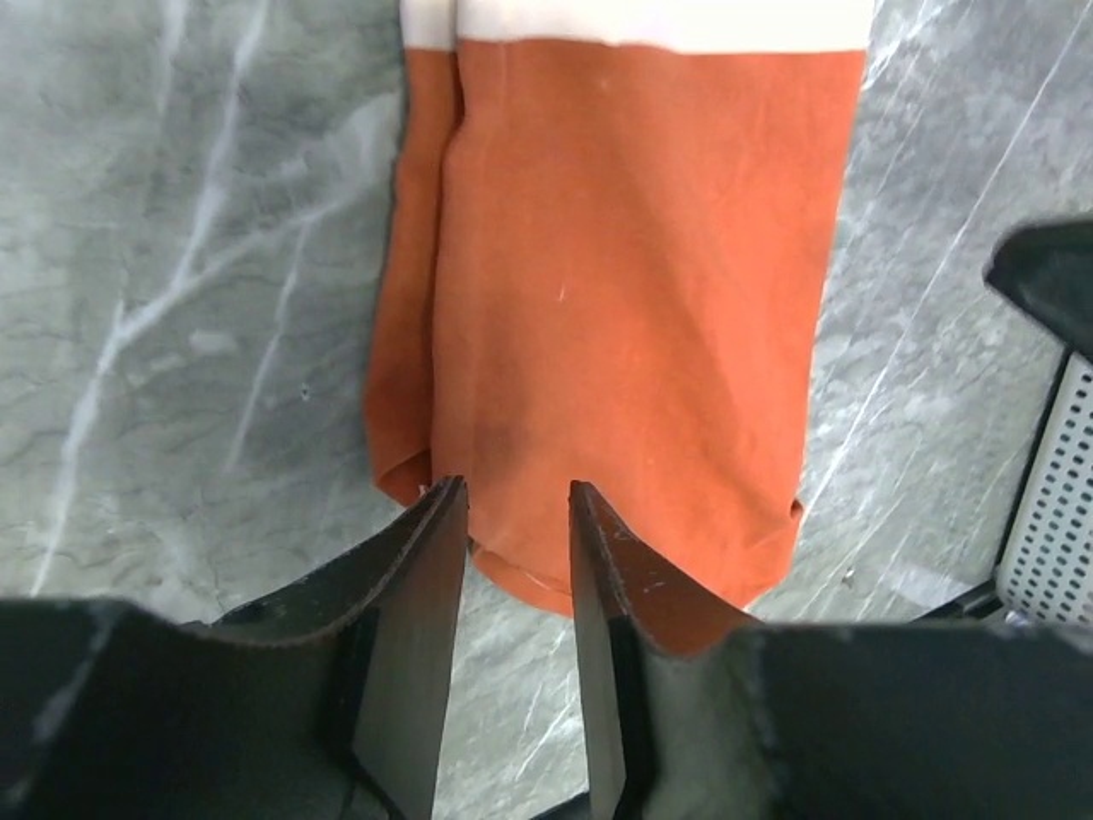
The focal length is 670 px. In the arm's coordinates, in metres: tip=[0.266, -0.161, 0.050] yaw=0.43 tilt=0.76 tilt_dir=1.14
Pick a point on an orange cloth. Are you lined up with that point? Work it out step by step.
Orange cloth: pixel (620, 180)
Spot straight below the gripper: (448, 439)
Gap right in the picture ≈ 0.052 m
Gap up in the picture ≈ 0.062 m
Picture right, in the arm's axes = (cos(yaw), sin(yaw)) = (cos(0.43), sin(0.43)) = (0.909, 0.417)
Picture up, in the arm's axes = (-sin(yaw), cos(yaw)) = (-0.417, 0.909)
Move = gap right × picture right + gap up × picture up = 0.052 × (0.909, 0.417) + 0.062 × (-0.417, 0.909) = (0.021, 0.078) m
Target = tip + move = (0.266, -0.161) + (0.021, 0.078) = (0.287, -0.083) m
Length of the move = √(0.021² + 0.078²) = 0.081 m
Lined up (within 0.02 m)? 0.081 ≥ 0.02, so no
